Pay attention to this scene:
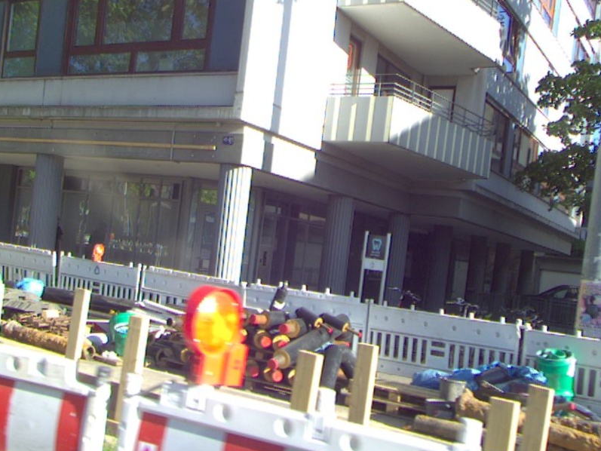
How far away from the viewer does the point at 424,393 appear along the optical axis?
28.9 feet

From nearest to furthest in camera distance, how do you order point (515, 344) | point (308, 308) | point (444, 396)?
point (444, 396) < point (515, 344) < point (308, 308)

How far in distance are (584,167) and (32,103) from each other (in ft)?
44.6

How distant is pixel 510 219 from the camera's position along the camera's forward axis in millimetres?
24654

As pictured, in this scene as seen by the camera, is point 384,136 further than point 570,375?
Yes

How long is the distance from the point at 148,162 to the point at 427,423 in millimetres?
9499

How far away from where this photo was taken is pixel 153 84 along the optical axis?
1468 cm

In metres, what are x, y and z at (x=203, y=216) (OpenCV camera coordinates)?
(-2.33, -0.21, 17.70)

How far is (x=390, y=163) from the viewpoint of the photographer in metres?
18.3

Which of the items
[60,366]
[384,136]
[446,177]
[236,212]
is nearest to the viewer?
[60,366]

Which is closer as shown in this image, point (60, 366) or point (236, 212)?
point (60, 366)

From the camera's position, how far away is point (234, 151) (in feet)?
44.9

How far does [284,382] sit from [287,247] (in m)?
10.2

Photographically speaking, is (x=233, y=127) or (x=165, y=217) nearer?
(x=233, y=127)

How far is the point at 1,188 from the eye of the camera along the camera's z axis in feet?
68.0

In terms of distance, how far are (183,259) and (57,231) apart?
296cm

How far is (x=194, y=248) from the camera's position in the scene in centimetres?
1766

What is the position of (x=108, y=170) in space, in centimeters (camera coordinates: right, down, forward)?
(-486, -132, 1873)

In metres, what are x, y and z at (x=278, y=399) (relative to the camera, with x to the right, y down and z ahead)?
(-0.27, 2.00, 8.79)

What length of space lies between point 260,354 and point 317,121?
24.8 feet

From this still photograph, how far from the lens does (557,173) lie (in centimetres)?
1973

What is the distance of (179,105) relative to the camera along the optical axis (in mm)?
14331

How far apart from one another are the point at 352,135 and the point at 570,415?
8.06m
